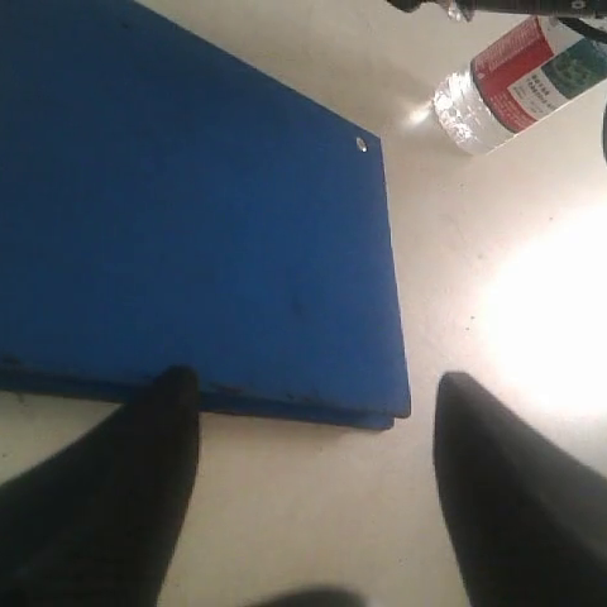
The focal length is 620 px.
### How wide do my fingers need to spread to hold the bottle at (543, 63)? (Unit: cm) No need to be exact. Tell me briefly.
The estimated width of the bottle at (543, 63) is 6 cm.

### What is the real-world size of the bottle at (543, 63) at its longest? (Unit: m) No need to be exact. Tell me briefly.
The overall length of the bottle at (543, 63) works out to 0.11 m.

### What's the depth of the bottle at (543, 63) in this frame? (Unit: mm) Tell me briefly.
The estimated depth of the bottle at (543, 63) from the camera is 393 mm.

